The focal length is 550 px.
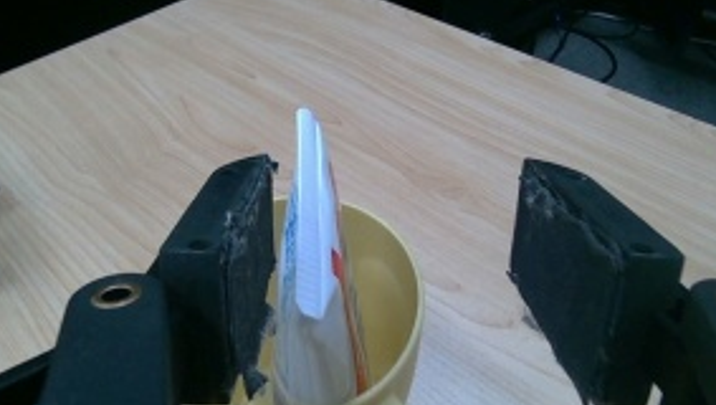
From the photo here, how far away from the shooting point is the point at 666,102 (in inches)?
58.33

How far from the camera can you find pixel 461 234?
32.3cm

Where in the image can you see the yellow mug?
(373, 383)

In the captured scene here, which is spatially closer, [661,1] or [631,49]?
[661,1]

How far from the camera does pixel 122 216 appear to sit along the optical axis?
340mm

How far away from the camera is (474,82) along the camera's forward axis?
433 millimetres

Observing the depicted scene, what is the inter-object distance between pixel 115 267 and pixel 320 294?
24.7cm

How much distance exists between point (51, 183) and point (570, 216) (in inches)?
14.46

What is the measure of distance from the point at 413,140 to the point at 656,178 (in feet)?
0.517

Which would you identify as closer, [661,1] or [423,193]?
[423,193]

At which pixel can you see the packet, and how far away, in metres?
[320, 246], 0.109 metres

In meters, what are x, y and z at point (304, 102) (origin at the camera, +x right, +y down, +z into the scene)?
(-0.041, -0.077, 0.420)

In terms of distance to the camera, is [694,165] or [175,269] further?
[694,165]

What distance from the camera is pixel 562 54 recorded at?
5.456 feet

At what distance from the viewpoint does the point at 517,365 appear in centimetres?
26.5

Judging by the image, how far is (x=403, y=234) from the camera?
32.4 centimetres

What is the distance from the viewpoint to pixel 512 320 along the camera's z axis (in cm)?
28.2

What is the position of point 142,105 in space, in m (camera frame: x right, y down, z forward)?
(-0.167, -0.076, 0.422)

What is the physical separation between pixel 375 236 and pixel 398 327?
3.4cm
